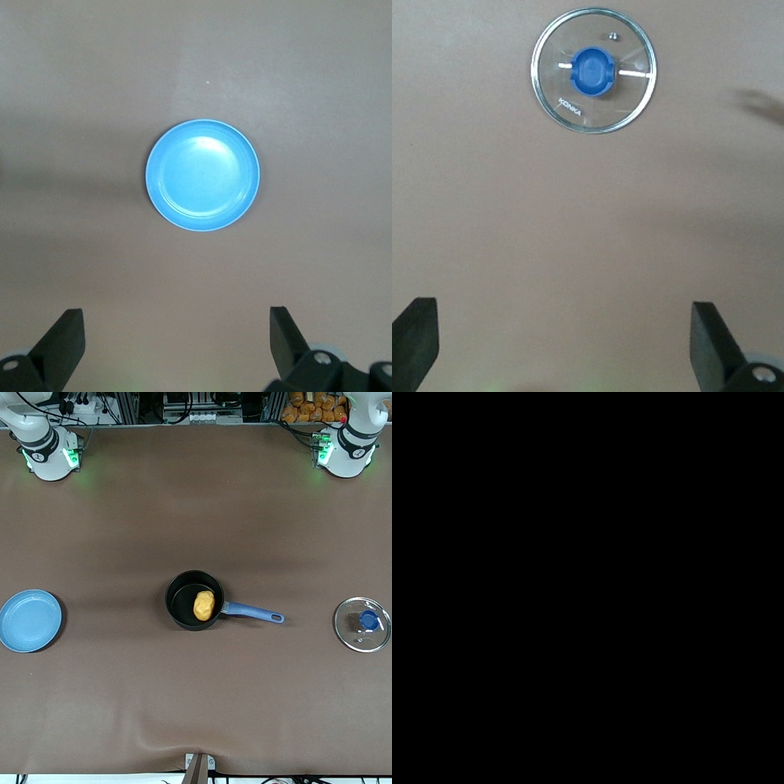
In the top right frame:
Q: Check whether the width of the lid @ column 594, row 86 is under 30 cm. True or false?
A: True.
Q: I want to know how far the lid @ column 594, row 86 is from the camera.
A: 545 mm, roughly.
